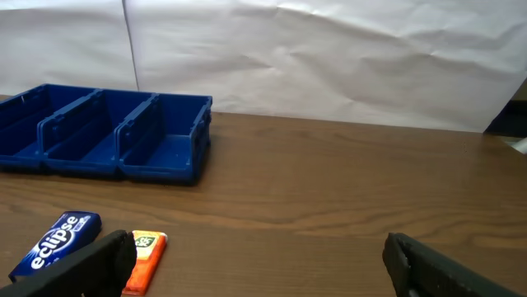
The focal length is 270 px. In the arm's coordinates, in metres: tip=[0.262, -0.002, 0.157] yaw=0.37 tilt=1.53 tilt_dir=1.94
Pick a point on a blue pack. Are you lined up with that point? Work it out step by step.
Blue pack: at (72, 233)
Spot straight below the gripper: below the picture
Gap right in the picture ≈ -0.182 m
Gap up in the picture ≈ 0.114 m
Picture right, in the arm's axes = (cos(yaw), sin(yaw)) = (cos(0.37), sin(0.37)) = (0.932, 0.362)
Picture up, in the arm's axes = (-sin(yaw), cos(yaw)) = (-0.362, 0.932)
Move = gap right · picture right + gap up · picture up = -0.182 · (0.932, 0.362) + 0.114 · (-0.362, 0.932) = (-0.211, 0.040) m
New position = tip + move = (0.262, -0.002) + (-0.211, 0.040) = (0.051, 0.038) m
Length of the move = √((-0.211)² + 0.040²) = 0.215 m
Lined up (within 0.02 m)? 0.215 ≥ 0.02, so no
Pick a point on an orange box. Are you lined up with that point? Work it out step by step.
Orange box: at (151, 240)
Spot straight below the gripper: below the picture
Gap right in the picture ≈ -0.106 m
Gap up in the picture ≈ 0.118 m
Picture right, in the arm's axes = (cos(yaw), sin(yaw)) = (cos(0.37), sin(0.37)) = (0.932, 0.362)
Picture up, in the arm's axes = (-sin(yaw), cos(yaw)) = (-0.362, 0.932)
Move = gap right · picture right + gap up · picture up = -0.106 · (0.932, 0.362) + 0.118 · (-0.362, 0.932) = (-0.142, 0.072) m
New position = tip + move = (0.262, -0.002) + (-0.142, 0.072) = (0.120, 0.070) m
Length of the move = √((-0.142)² + 0.072²) = 0.159 m
Lined up (within 0.02 m)? 0.159 ≥ 0.02, so no
